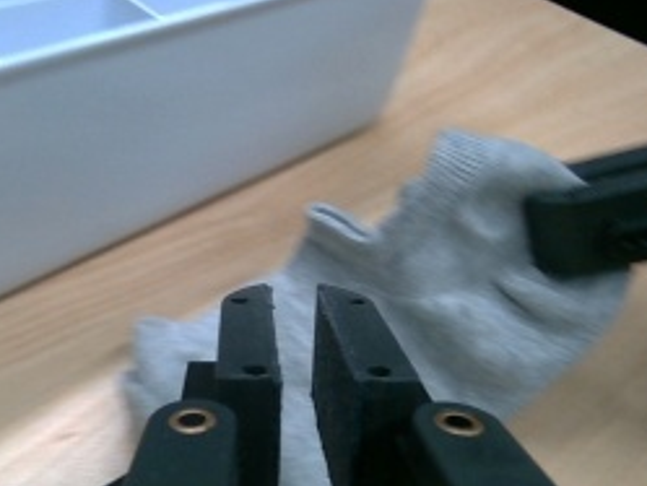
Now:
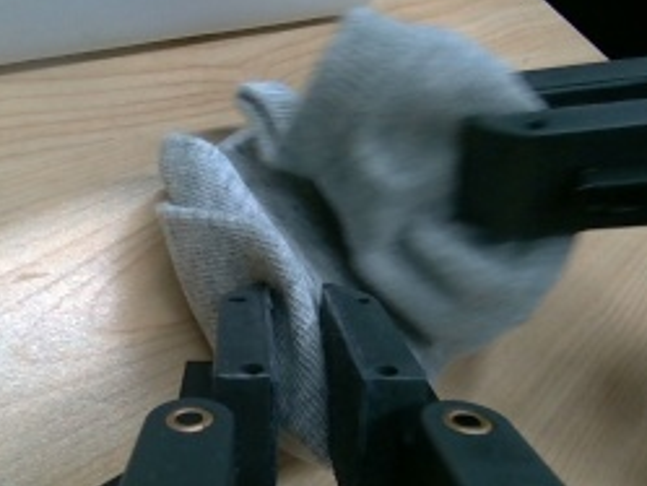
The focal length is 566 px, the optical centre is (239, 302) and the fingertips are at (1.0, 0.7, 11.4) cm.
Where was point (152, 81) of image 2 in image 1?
[171, 249]
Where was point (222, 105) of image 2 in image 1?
[235, 252]
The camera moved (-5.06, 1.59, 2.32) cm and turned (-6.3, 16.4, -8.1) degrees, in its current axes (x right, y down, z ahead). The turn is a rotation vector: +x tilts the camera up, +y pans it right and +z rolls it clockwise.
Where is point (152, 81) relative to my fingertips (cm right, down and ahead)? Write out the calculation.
In image 1: (171, 249)
Lens distortion: small
With the camera's turn undone = (171, 249) rotated by (6.3, -16.4, 8.1) degrees = (7, 156)
Disparity in x = 7 - 152 = -145 px
Pixels from centre = 7 - 239 = -232 px
Depth = (focal length × move right - pixels from centre × move ahead) / disparity = (566 × (-5.06) - (-232) × 2.32) / (-145) = (-2863.96 - (-538.24)) / (-145) = -2325.72 / (-145) = 16.0 cm
Right of the camera = (x - centre x) × depth / focal length = (152 - 239) × 16.0 / 566 = -2.5 cm
Down from the camera = (y - centre y) × depth / focal length = (81 - 302) × 16.0 / 566 = -6.2 cm
Offset = (right, down, depth) - fingertips = (-2.5, -6.2, 16.0) - (1.0, 0.7, 11.4) = (-3.5, -6.9, 4.6) cm
Between the fingers? no
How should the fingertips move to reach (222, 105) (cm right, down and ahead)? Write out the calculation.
In image 1: (235, 252)
Lens distortion: small
With the camera's turn undone = (235, 252) rotated by (6.3, -16.4, 8.1) degrees = (79, 173)
Disparity in x = 79 - 222 = -143 px
Pixels from centre = 79 - 239 = -160 px
Depth = (focal length × move right - pixels from centre × move ahead) / disparity = (566 × (-5.06) - (-160) × 2.32) / (-143) = (-2863.96 - (-371.2)) / (-143) = -2492.76 / (-143) = 17.4 cm
Right of the camera = (x - centre x) × depth / focal length = (222 - 239) × 17.4 / 566 = -0.5 cm
Down from the camera = (y - centre y) × depth / focal length = (105 - 302) × 17.4 / 566 = -6.1 cm
Offset = (right, down, depth) - fingertips = (-0.5, -6.1, 17.4) - (1.0, 0.7, 11.4) = (-1.5, -6.8, 6.0) cm
Between the fingers? no
